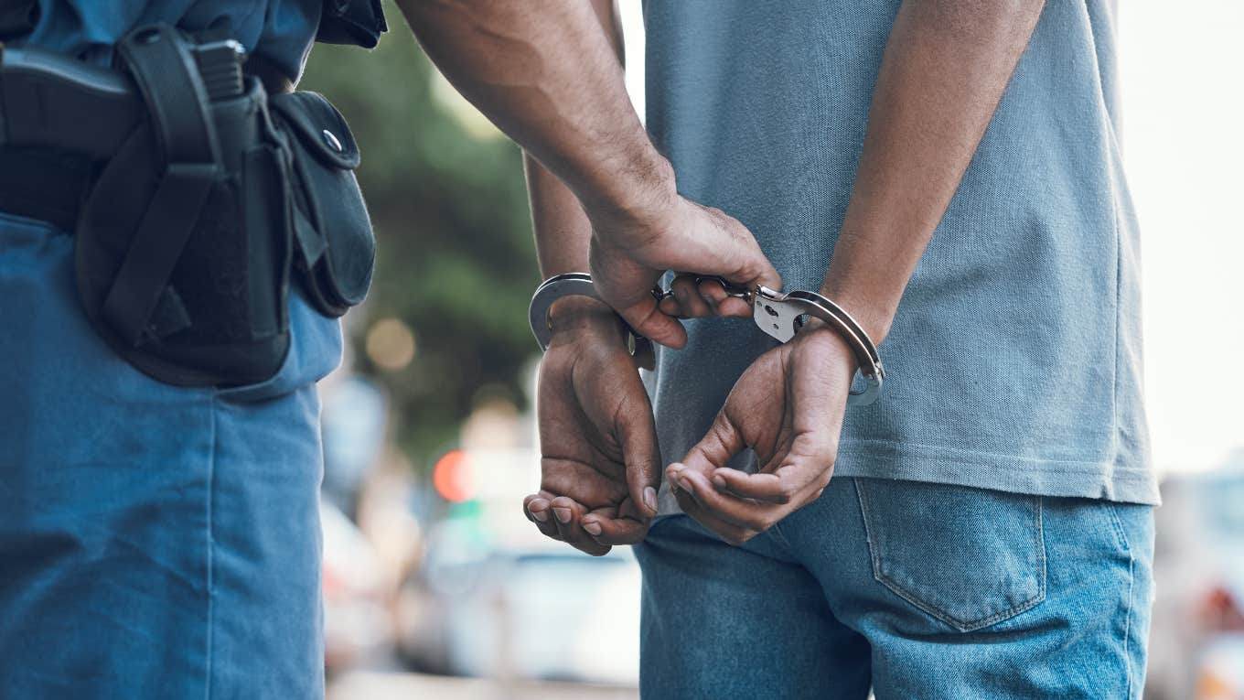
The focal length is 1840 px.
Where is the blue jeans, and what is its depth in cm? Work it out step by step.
Position in the image: (905, 600)
Opposite edges: (643, 612), (1151, 586)
Size in the image = sqrt((1151 - 643)^2 + (612 - 586)^2) = 509 px
Actual size: about 36.0 cm
Distance from the camera = focal length * actual size / size in the image = 1840 * 36.0 / 509 = 130.1 cm
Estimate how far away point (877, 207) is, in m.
1.289
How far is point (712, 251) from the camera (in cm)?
131.5
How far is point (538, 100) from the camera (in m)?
1.227
